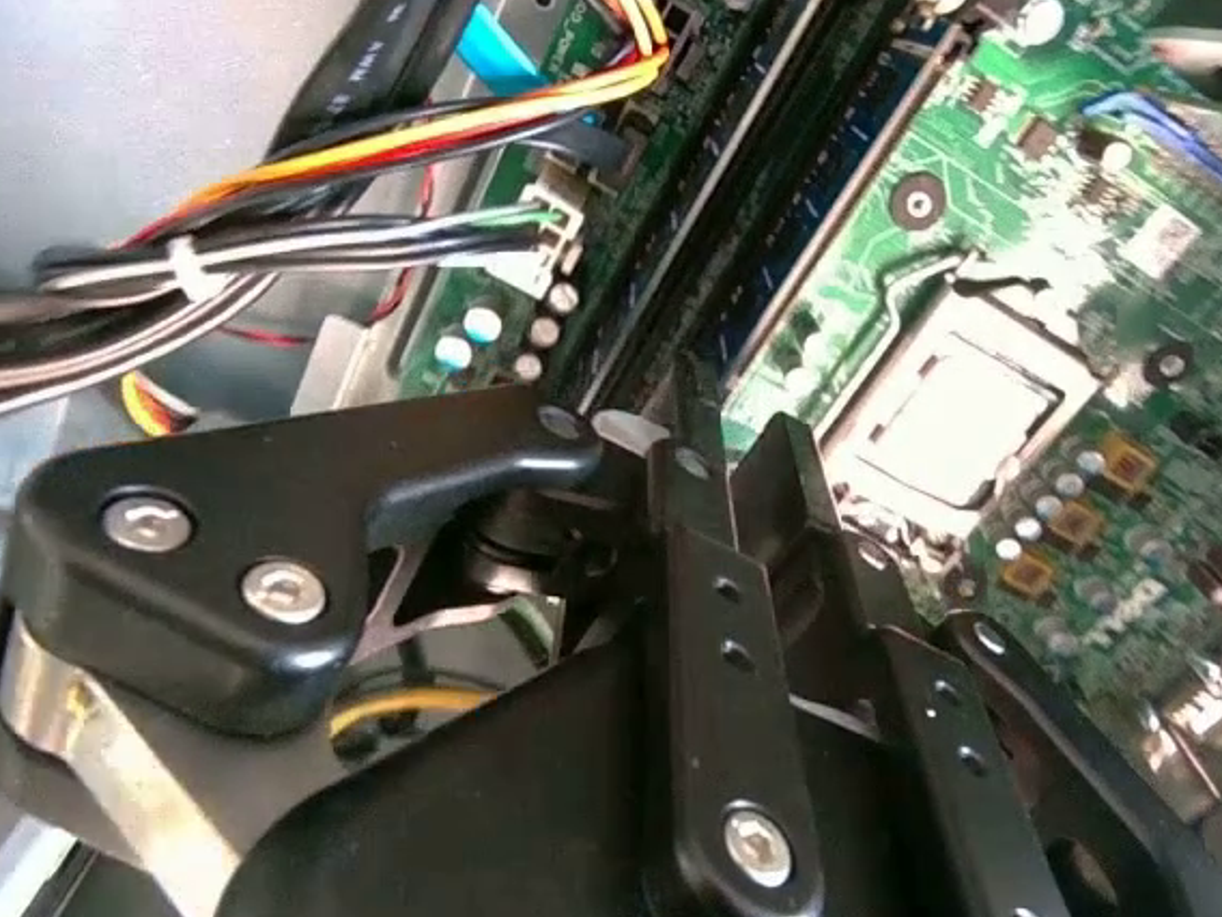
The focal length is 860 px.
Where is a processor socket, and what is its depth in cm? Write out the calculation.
Position in the image: (973, 394)
Endpoints: (864, 513), (1036, 324)
Span in the image = sqrt((1036 - 864)**2 + (513 - 324)**2) = 256 px
Actual span ~ 5.9 cm
Depth = focal length * actual span / span in the image = 860 * 5.9 / 256 = 19.8 cm
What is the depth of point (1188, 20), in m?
0.129
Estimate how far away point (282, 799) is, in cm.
6.7
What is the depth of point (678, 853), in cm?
6.2
